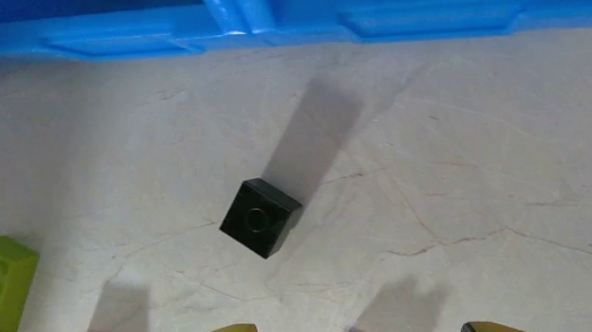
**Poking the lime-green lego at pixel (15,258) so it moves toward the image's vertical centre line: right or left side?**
left

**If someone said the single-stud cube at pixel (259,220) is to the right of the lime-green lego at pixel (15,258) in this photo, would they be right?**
yes

